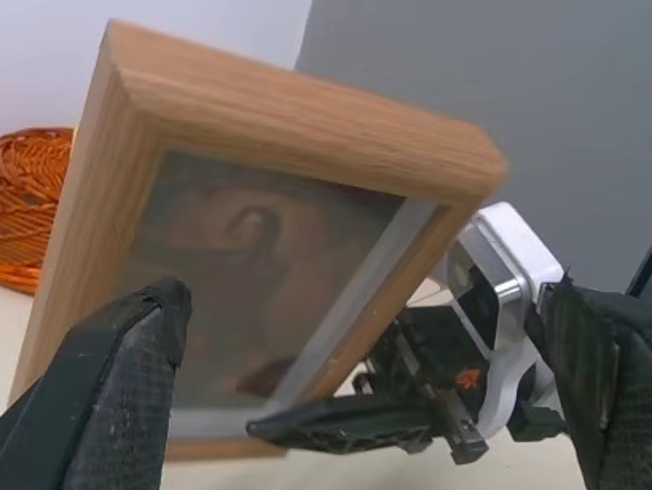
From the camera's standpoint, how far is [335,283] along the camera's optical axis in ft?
0.716

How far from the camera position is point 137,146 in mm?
137

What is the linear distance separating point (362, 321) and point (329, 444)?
6.6cm

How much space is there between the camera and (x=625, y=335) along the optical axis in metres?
0.078

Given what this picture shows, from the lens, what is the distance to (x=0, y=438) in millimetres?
64

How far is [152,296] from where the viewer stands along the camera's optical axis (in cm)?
9.4

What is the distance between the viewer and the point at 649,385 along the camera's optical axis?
72 millimetres

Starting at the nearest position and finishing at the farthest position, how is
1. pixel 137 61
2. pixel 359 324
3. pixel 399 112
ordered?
pixel 137 61
pixel 399 112
pixel 359 324

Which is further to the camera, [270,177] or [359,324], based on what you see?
[359,324]

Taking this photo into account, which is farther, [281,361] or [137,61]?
[281,361]

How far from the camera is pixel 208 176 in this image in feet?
0.507

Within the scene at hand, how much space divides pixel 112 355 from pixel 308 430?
19.2 cm

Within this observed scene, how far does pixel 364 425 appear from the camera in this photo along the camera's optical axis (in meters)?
0.259

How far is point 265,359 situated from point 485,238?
96 mm

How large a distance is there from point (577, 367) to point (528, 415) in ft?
0.658

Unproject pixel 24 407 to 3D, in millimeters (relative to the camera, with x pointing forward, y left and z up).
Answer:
(66, 32, -18)

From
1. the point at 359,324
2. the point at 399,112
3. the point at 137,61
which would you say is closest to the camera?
the point at 137,61

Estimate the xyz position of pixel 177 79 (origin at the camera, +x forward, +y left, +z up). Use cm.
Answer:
(13.7, 3.3, 3.6)

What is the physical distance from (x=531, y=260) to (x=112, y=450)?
195 millimetres

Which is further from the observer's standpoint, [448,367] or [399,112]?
[448,367]

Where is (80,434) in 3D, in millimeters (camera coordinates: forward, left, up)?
(62, 25, -19)

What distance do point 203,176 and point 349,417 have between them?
0.464 ft

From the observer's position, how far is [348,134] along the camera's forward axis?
0.163 metres
